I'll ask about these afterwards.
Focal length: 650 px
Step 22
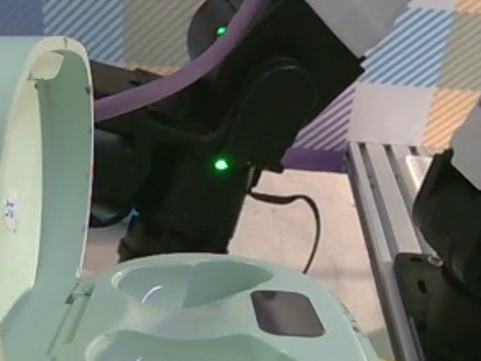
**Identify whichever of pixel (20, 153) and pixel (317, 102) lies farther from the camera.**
Pixel (317, 102).

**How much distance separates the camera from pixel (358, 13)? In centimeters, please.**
29.1 cm.

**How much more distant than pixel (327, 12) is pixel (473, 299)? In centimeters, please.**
15.3 cm.

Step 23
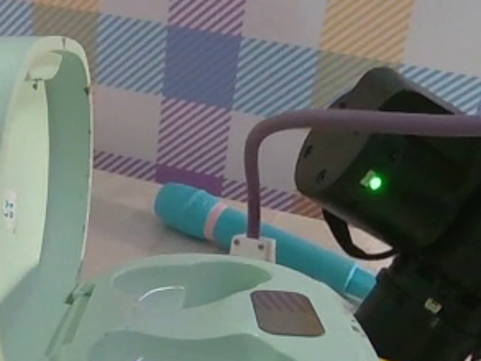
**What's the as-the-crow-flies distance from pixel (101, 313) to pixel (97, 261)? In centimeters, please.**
51.0 cm.

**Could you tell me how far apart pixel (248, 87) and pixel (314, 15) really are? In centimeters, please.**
11.1 cm.

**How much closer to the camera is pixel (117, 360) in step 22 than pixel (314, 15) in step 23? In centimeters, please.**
62.1 cm.

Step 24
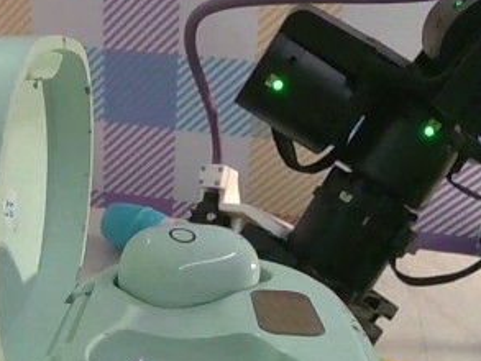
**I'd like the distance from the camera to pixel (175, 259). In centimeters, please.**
8.9 cm.

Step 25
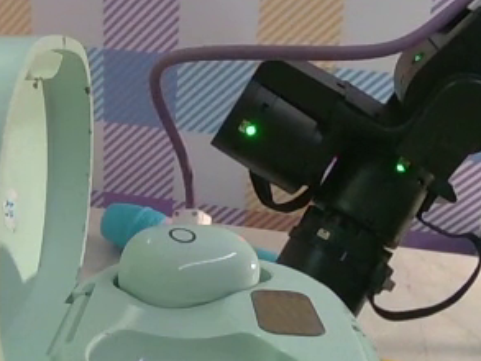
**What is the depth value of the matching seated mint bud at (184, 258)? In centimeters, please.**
9.0 cm.

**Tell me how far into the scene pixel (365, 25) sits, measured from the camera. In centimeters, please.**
67.7 cm.

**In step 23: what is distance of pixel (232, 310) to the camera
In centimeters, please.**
8.5 cm.

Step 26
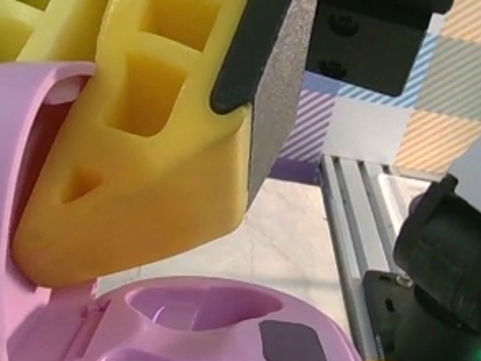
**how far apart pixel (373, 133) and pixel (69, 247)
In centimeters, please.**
69.6 cm.

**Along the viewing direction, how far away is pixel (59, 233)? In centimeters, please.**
8.0 cm.

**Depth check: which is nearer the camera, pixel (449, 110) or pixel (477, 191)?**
Pixel (477, 191).

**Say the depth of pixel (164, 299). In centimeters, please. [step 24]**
8.6 cm.

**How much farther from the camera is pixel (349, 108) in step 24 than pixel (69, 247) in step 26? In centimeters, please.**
26.8 cm.

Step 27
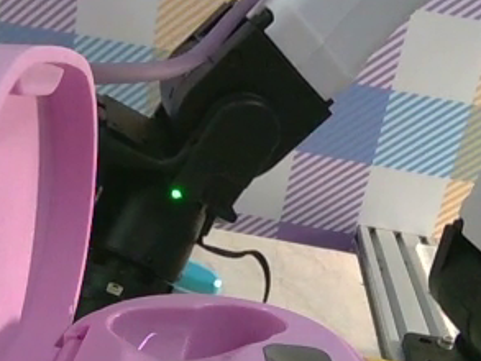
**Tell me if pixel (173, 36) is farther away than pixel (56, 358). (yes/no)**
Yes.

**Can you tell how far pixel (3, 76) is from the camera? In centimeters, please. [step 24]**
6.0 cm.

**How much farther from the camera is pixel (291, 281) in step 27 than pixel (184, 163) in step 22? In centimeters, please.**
29.5 cm.

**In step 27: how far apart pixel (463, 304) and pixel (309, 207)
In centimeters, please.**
35.4 cm.

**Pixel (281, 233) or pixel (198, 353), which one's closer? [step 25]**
Pixel (198, 353).

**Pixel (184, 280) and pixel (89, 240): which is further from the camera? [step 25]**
Pixel (89, 240).

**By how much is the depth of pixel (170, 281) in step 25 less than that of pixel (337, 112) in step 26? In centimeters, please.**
65.0 cm.

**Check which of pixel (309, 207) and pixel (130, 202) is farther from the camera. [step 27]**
Pixel (309, 207).

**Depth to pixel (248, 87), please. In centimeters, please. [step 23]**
74.4 cm.

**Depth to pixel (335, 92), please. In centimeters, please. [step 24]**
34.8 cm.

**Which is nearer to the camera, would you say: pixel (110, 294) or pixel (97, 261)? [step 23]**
Pixel (110, 294).

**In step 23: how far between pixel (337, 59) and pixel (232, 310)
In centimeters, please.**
64.9 cm.

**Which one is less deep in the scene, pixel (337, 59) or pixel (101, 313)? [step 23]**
Pixel (101, 313).

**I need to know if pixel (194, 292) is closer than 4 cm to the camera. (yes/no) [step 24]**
No.

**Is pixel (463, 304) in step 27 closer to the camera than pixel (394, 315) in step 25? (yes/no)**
Yes.

